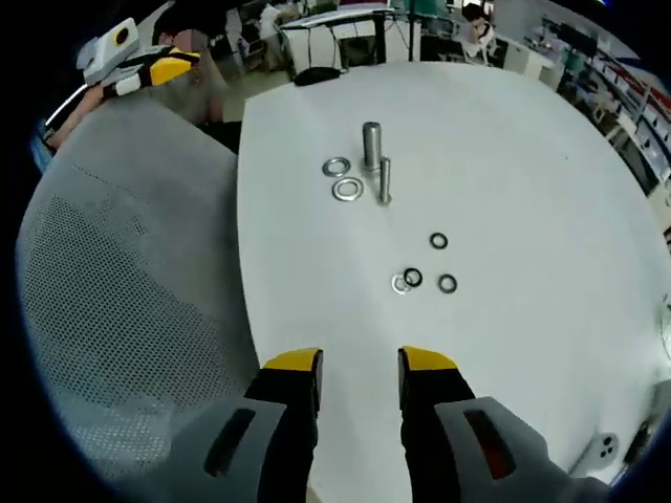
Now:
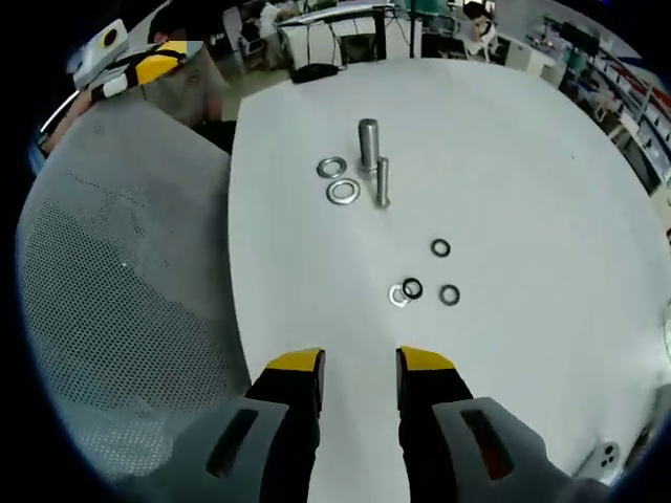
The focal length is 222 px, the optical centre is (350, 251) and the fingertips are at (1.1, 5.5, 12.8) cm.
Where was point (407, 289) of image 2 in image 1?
[408, 278]
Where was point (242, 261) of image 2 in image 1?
[250, 262]
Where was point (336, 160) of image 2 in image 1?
[340, 161]
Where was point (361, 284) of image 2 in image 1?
[364, 275]
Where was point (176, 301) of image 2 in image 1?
[184, 301]
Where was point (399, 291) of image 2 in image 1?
[401, 280]
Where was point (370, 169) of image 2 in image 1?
[373, 168]
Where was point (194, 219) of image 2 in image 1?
[201, 218]
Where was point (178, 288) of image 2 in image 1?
[186, 288]
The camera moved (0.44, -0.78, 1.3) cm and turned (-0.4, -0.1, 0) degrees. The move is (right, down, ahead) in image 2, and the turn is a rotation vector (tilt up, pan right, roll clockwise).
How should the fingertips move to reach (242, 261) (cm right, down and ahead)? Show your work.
Same point in image 1: (250, 262)
Lens distortion: small
With the camera's turn undone = (250, 262) rotated by (0.4, 0.1, 0) degrees = (250, 260)
Shift in x = 250 - 242 = 8 px, too small to triangulate
Depth ~ 20.7 cm
Right of the camera ~ -10.9 cm
Down from the camera ~ 1.0 cm
Offset = (right, down, depth) - fingertips = (-10.9, 1.0, 20.7) - (1.1, 5.5, 12.8) = (-12.0, -4.5, 7.9) cm
Would the fingertips close on that exact spot? no
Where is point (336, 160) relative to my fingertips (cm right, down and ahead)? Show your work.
Same point in image 1: (340, 161)
Lens distortion: small
With the camera's turn undone = (340, 161) rotated by (0.4, 0.1, 0) degrees = (340, 159)
Shift in x = 340 - 336 = 4 px, too small to triangulate
Depth ~ 25.0 cm
Right of the camera ~ -1.7 cm
Down from the camera ~ -10.9 cm
Offset = (right, down, depth) - fingertips = (-1.7, -10.9, 25.0) - (1.1, 5.5, 12.8) = (-2.8, -16.4, 12.2) cm
Would the fingertips close on that exact spot? no
